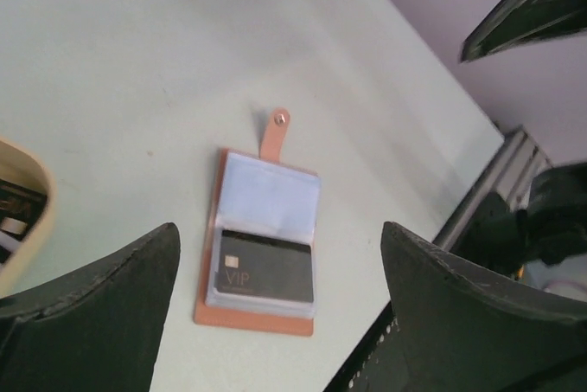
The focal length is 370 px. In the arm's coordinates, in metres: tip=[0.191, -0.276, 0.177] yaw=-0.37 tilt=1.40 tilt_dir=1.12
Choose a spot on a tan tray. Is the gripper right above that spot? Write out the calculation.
Tan tray: at (9, 149)
Spot straight below the gripper: (180, 305)
Error right in the image ≈ -0.130 m
Error up in the image ≈ 0.078 m
Image right, in the arm's axes = (cos(yaw), sin(yaw)) = (cos(-0.37), sin(-0.37)) = (0.932, -0.362)
Image up, in the arm's axes = (-sin(yaw), cos(yaw)) = (0.362, 0.932)
Move = error right * image right + error up * image up = -0.130 * (0.932, -0.362) + 0.078 * (0.362, 0.932) = (-0.093, 0.120) m
New position = tip + move = (0.191, -0.276) + (-0.093, 0.120) = (0.098, -0.156) m
Distance to move = sqrt((-0.093)^2 + 0.120^2) = 0.152 m
Lined up (within 0.02 m)? 0.152 >= 0.02, so no
